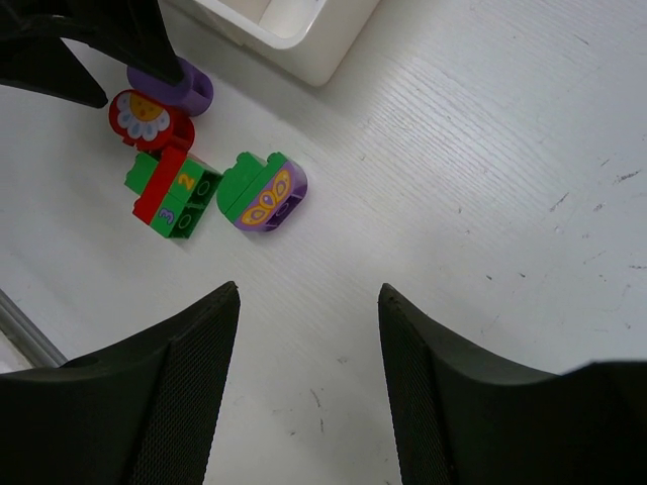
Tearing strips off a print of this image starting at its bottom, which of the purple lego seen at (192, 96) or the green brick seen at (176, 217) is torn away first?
The green brick
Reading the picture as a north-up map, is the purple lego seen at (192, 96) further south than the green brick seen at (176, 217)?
No
